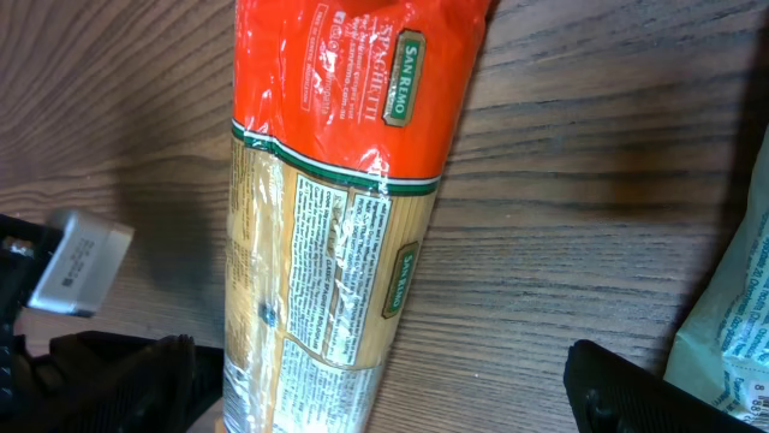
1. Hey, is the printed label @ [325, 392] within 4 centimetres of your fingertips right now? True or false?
False.
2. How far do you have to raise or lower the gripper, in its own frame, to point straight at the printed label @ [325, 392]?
Down 6.2 centimetres.
